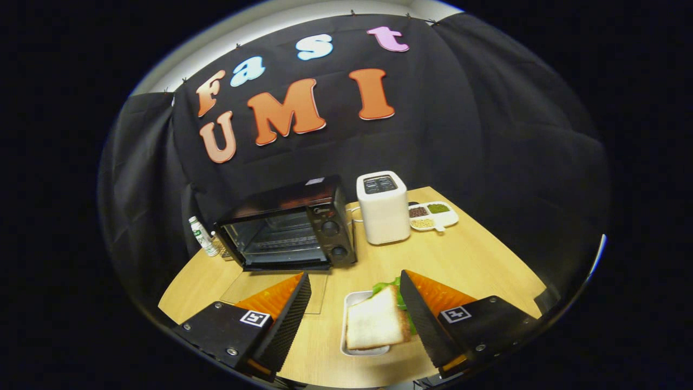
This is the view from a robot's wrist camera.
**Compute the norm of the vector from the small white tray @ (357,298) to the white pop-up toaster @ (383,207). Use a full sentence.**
The small white tray @ (357,298) and the white pop-up toaster @ (383,207) sit about 22.6 centimetres from each other.

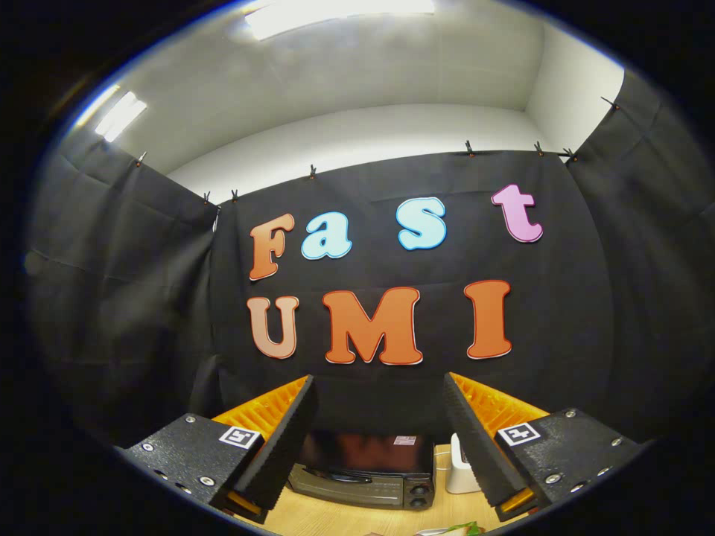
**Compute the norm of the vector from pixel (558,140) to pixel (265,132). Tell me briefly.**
Pixel (558,140) and pixel (265,132) sit about 306.9 centimetres from each other.

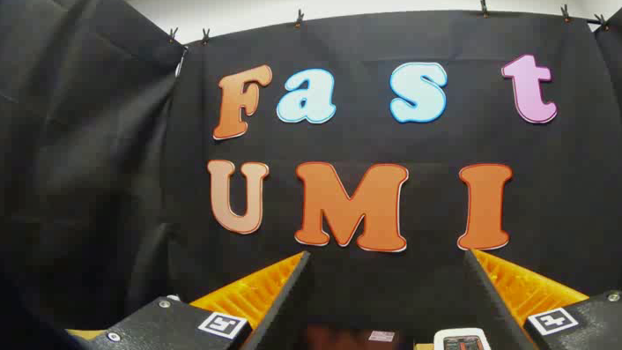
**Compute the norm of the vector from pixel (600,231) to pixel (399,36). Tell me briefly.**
Pixel (600,231) and pixel (399,36) sit about 104.0 centimetres from each other.

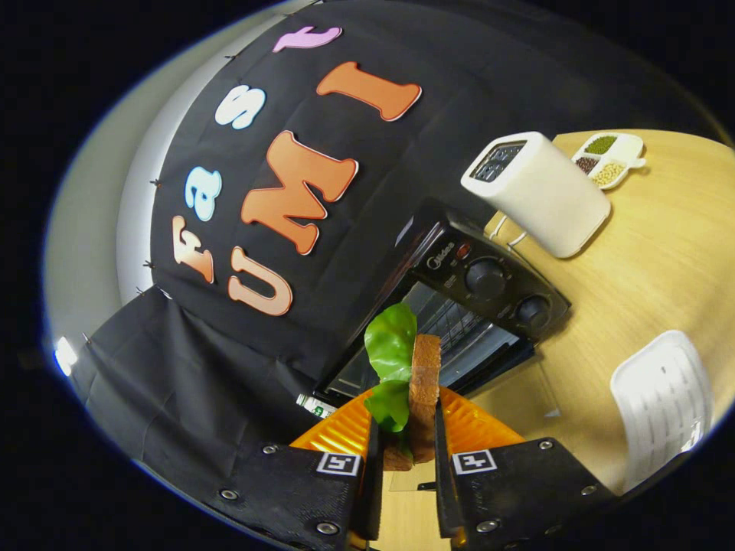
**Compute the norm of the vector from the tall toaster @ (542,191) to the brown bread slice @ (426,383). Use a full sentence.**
The tall toaster @ (542,191) and the brown bread slice @ (426,383) sit about 25.5 centimetres from each other.

